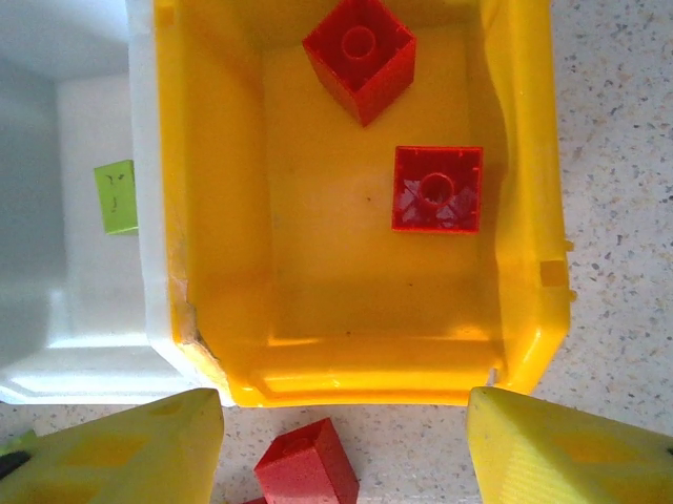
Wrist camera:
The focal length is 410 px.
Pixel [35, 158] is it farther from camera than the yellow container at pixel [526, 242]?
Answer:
Yes.
